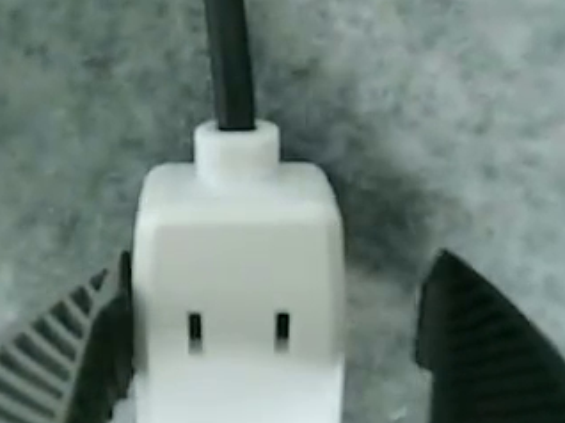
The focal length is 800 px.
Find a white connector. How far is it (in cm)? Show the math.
Pixel: (238, 233)
Edges: (135, 311), (343, 311)
Apparent span = 343 - 135 = 208 px
Physical span: about 2.8 cm
Distance from the camera = focal length * physical span / apparent span = 800 * 2.8 / 208 = 10.8 cm
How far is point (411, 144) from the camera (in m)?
0.123
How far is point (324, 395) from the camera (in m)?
0.109
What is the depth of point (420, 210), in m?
0.126
